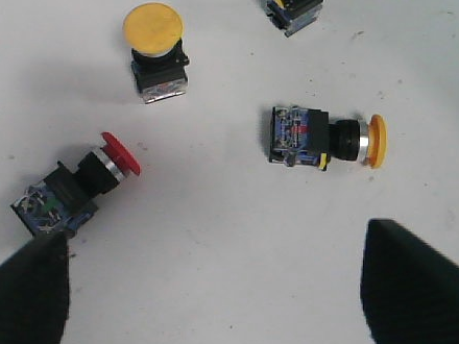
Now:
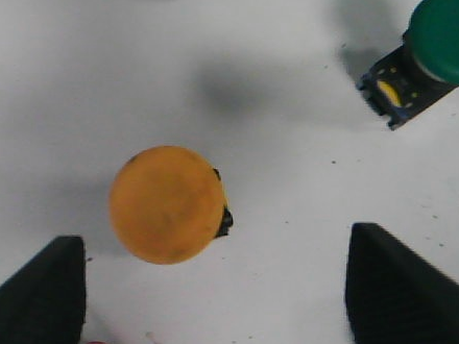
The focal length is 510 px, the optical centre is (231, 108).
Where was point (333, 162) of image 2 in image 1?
[252, 53]
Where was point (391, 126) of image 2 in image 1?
[286, 34]
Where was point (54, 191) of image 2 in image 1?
[82, 66]
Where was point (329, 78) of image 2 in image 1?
[249, 9]
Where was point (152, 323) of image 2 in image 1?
[142, 136]
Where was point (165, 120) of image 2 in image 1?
hidden
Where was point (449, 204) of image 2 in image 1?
[320, 75]
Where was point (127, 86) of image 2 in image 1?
[127, 12]
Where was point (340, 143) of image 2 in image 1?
[256, 43]
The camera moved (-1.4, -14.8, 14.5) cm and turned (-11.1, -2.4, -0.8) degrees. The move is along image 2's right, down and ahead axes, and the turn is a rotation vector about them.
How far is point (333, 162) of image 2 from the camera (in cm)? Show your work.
Match in image 1: (252, 53)
Lens distortion: small
Corrected for the turn = (252, 53) rotated by (11.1, 2.4, 0.8) degrees = (276, -50)
Parallax in y = -50 - 162 = -212 px
Pixels from centre = -50 - 108 = -158 px
Depth = (focal length * move down - pixels from centre * move ahead) / parallax = (510 * (-14.8) - (-158) * 14.5) / (-212) = (-7548 - (-2291)) / (-212) = -5257 / (-212) = 24.8 cm
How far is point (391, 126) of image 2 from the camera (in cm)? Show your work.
Match in image 1: (286, 34)
Lens distortion: small
Corrected for the turn = (286, 34) rotated by (11.1, 2.4, 0.8) degrees = (313, -71)
Parallax in y = -71 - 126 = -197 px
Pixels from centre = -71 - 108 = -179 px
Depth = (focal length * move down - pixels from centre * move ahead) / parallax = (510 * (-14.8) - (-179) * 14.5) / (-197) = (-7548 - (-2595.5)) / (-197) = -4952.5 / (-197) = 25.1 cm
